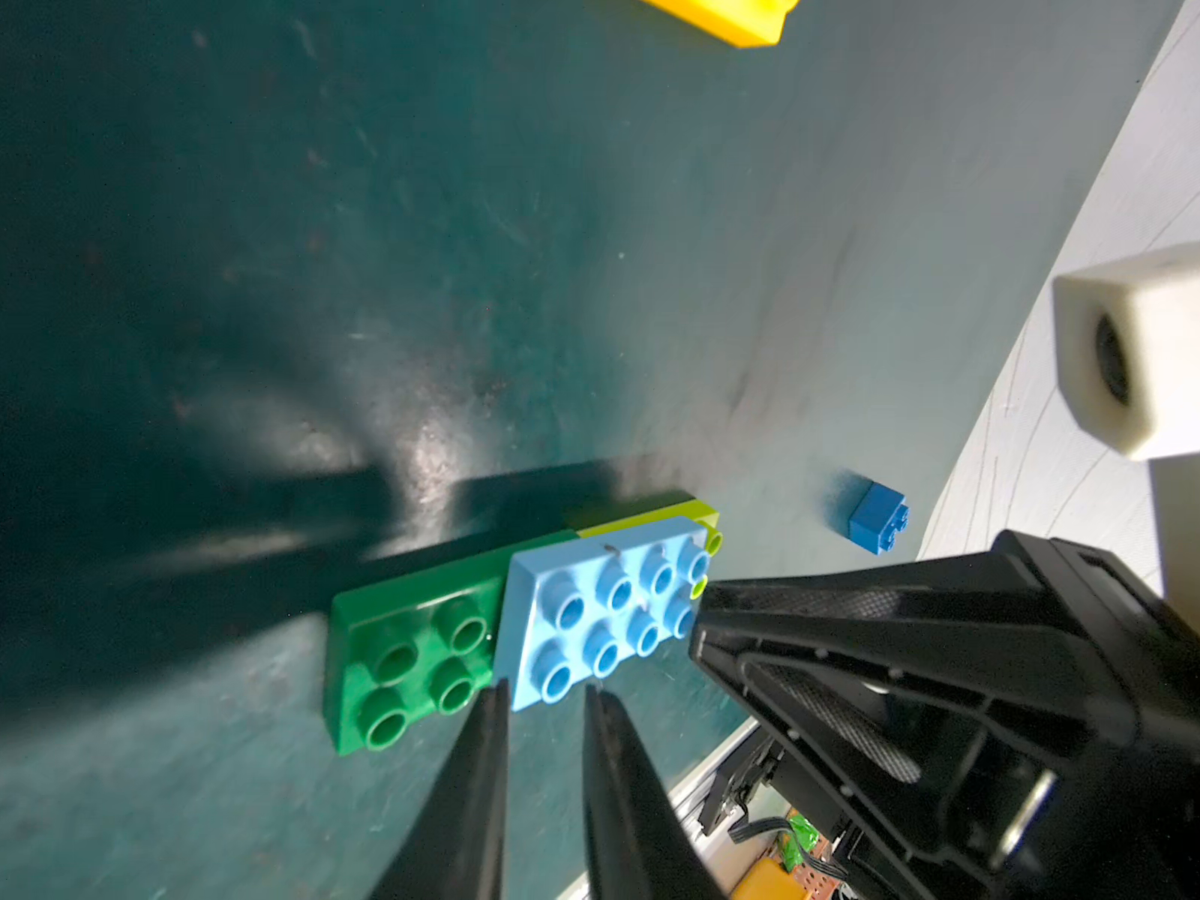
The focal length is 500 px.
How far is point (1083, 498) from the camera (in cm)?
52.0
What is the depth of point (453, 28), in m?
0.073
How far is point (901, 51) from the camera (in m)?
0.152
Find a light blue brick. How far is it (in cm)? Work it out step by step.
Position in the image: (595, 595)
Edge pixels: (585, 538), (615, 667)
Size in pixels = sqrt((615 - 585)^2 + (667 - 538)^2) = 132 px
Actual size: about 3.4 cm
Depth = focal length * actual size / size in pixels = 500 * 3.4 / 132 = 12.9 cm
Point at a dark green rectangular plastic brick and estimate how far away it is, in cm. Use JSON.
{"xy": [411, 629], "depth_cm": 10.1}
